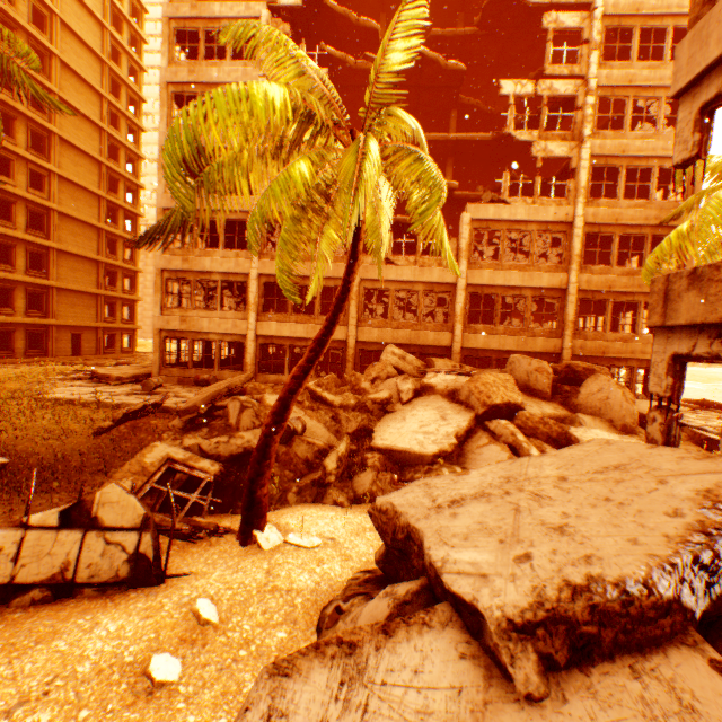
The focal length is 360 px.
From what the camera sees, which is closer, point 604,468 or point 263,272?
point 604,468

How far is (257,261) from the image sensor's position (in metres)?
17.6

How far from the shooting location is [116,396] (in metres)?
13.8

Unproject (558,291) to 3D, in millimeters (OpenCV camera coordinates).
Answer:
(9212, -3228, 16797)

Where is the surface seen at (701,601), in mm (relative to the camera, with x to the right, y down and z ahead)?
(2192, 1552, 2326)

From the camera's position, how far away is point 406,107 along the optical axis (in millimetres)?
23453

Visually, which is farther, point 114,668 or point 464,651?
point 114,668

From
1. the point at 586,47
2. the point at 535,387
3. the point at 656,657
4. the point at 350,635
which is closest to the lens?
the point at 656,657

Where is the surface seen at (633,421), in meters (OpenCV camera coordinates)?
(8.30, 1.84, 10.99)

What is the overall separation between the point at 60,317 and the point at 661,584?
131 ft

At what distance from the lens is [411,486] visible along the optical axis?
4.18m

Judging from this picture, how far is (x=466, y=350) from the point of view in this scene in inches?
680

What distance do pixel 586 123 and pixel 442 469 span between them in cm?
1725

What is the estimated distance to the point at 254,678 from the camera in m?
3.12

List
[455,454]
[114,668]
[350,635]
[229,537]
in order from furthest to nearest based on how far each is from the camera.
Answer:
[455,454]
[229,537]
[114,668]
[350,635]

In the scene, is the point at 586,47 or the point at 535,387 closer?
the point at 535,387

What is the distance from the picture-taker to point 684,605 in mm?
2182

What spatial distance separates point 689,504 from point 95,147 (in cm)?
4537

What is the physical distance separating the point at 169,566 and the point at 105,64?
46.4 meters

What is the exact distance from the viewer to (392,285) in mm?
17391

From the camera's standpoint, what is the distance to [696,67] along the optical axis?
4340mm

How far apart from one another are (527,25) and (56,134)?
34860 millimetres

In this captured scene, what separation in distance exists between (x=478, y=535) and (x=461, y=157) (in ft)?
84.9
